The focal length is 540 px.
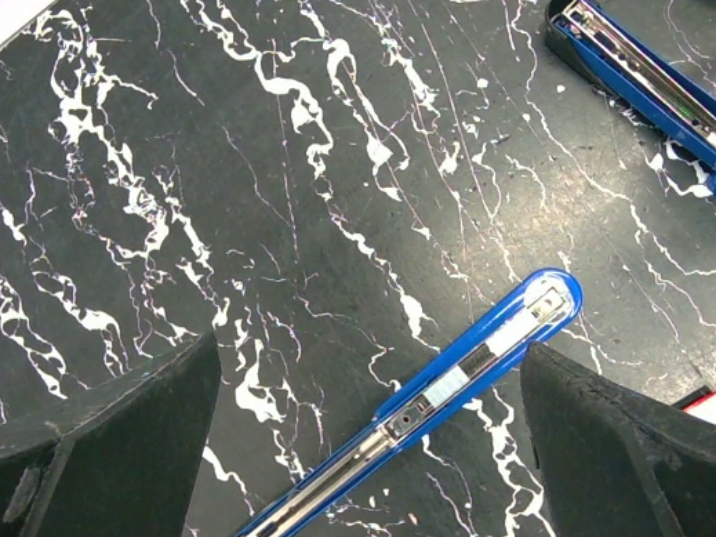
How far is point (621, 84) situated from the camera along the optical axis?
31.1 cm

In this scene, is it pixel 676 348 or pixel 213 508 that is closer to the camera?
pixel 676 348

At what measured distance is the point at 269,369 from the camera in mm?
375

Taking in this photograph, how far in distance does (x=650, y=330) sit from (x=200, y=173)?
1.043 ft

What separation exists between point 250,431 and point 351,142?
211mm

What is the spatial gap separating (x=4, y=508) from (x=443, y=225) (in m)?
0.309

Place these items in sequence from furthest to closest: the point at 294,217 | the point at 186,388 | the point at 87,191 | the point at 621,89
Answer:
the point at 87,191
the point at 294,217
the point at 621,89
the point at 186,388

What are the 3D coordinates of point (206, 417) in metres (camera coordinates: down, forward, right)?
(0.038, 0.139, -0.039)

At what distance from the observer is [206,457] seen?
0.383 metres

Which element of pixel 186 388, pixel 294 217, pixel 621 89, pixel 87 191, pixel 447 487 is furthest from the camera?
pixel 87 191

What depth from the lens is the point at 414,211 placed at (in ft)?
1.169

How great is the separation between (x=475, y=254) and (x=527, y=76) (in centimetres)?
11.8

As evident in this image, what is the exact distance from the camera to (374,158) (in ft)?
1.197

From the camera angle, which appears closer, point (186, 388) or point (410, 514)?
point (186, 388)

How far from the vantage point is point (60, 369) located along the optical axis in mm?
416

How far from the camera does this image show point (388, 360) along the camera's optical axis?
1.166 ft

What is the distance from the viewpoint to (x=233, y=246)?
386mm

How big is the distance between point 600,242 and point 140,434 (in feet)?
0.984

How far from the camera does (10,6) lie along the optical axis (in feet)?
1.446

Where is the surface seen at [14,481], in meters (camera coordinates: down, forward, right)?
(0.026, 0.066, -0.042)

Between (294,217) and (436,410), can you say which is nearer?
(436,410)

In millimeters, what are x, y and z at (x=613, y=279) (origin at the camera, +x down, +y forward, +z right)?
(7, 325, 156)

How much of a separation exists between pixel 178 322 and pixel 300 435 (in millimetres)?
120
